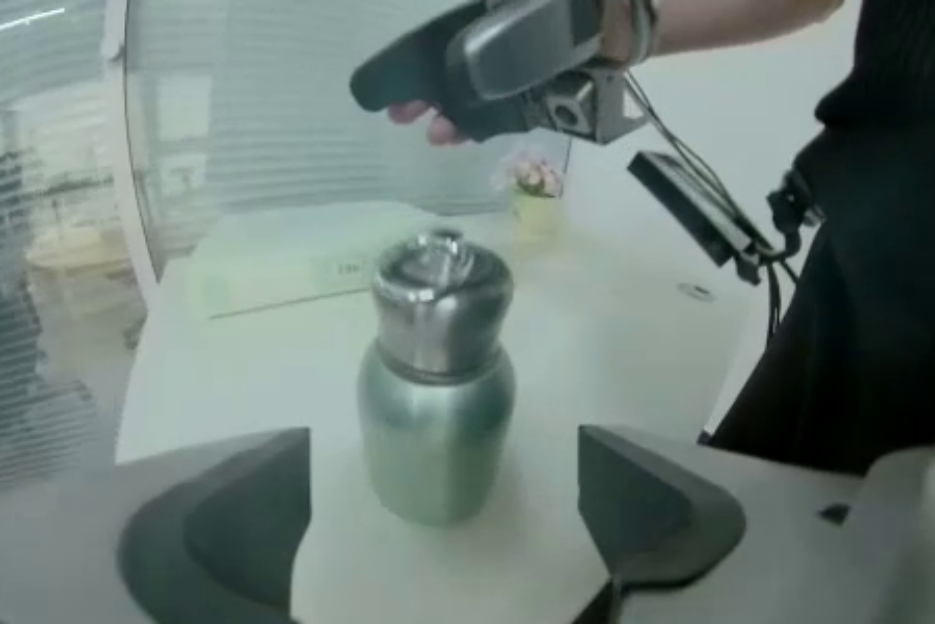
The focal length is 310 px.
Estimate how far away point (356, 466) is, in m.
0.18
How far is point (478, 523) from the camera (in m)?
0.15
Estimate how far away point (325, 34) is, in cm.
42.6
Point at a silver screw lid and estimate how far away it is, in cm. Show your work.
Position in the image: (439, 288)
Endpoints: (373, 285), (502, 319)
Size in the image = sqrt((502 - 373)**2 + (319 - 285)**2) = 133 px
Physical size ~ 4.6 cm
Depth = focal length * physical size / size in the image = 310 * 4.6 / 133 = 10.7 cm
